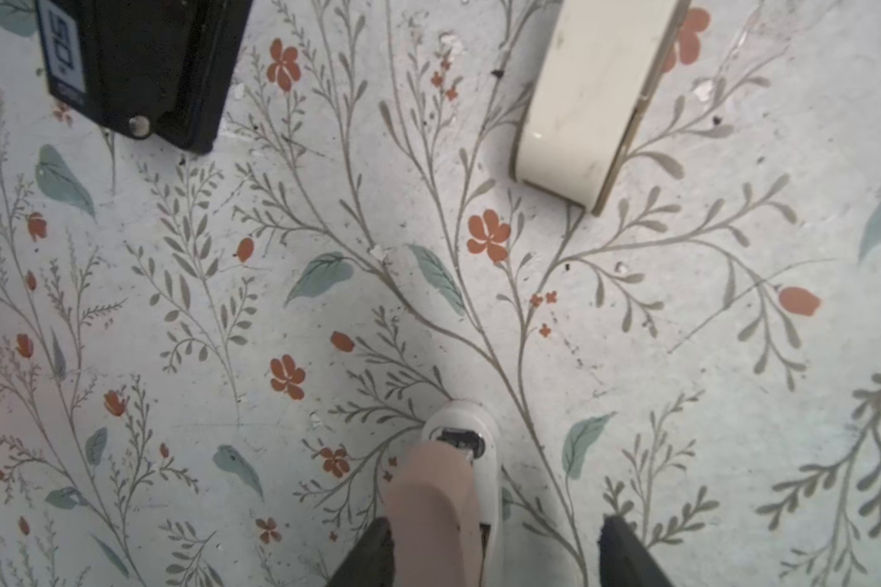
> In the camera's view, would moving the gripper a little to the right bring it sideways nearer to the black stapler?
No.
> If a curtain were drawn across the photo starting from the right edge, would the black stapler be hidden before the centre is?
No.
